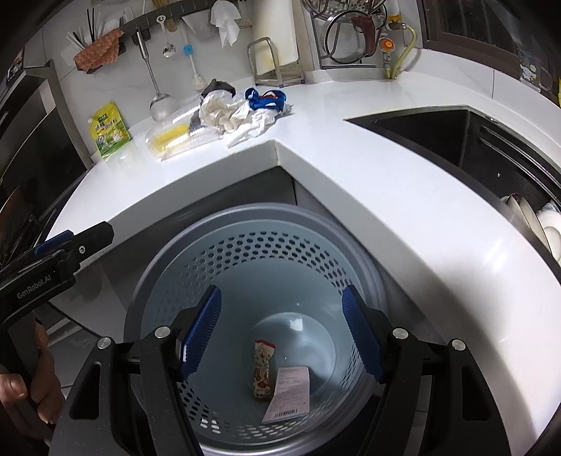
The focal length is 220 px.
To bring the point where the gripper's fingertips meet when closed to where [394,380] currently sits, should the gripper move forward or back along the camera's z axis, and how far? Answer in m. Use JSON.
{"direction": "back", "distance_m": 0.079}

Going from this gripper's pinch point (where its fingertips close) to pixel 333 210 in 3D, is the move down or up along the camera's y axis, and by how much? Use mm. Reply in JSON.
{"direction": "up", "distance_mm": 61}

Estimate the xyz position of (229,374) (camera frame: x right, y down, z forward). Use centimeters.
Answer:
(-9.1, 23.5, 31.7)

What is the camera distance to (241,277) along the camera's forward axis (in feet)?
1.076

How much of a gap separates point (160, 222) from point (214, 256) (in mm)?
90

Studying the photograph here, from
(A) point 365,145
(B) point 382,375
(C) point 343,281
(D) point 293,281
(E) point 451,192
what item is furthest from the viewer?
(D) point 293,281

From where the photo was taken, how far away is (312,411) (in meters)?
0.167

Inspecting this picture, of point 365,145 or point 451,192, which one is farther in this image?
point 365,145

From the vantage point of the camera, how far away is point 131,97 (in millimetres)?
476

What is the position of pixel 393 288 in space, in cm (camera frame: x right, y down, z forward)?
(9.1, 4.0, 15.5)

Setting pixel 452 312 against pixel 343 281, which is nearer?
pixel 452 312

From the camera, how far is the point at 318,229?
0.729 feet

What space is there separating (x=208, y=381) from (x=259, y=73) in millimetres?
838

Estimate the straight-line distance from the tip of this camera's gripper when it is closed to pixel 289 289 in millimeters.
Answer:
220

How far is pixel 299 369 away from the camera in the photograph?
33.2 cm

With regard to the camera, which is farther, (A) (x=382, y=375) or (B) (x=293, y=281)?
(B) (x=293, y=281)

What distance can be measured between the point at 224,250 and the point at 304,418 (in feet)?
0.756

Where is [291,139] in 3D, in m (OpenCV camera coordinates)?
(0.011, -0.108, 0.215)

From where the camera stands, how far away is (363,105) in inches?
11.11

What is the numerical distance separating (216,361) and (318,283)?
0.221 m

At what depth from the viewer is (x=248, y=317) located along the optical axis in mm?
391

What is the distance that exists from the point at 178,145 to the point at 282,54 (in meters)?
0.385

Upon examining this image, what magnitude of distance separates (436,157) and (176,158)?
12.28 inches

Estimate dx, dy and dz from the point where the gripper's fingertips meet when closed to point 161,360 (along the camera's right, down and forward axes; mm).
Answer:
(-42, 4, -73)

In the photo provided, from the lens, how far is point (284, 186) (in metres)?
0.291

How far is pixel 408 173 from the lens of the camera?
14.6cm

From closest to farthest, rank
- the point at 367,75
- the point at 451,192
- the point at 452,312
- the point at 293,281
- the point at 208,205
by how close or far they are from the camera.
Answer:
the point at 452,312
the point at 451,192
the point at 208,205
the point at 293,281
the point at 367,75
